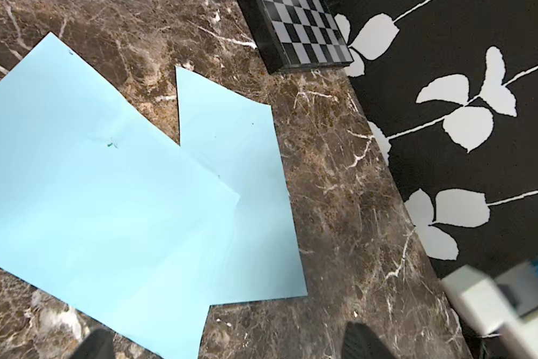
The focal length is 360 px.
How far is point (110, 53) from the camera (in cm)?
31.3
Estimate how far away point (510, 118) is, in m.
0.643
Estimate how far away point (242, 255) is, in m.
0.331
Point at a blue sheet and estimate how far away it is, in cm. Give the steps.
Position in the image: (56, 183)
Endpoints: (36, 286), (138, 113)
Span in the image = √((138 - 36)² + (286 - 113)²) = 201 px
Actual span ≈ 14.3 cm
Depth = focal length × actual span / span in the image = 360 × 14.3 / 201 = 25.6 cm
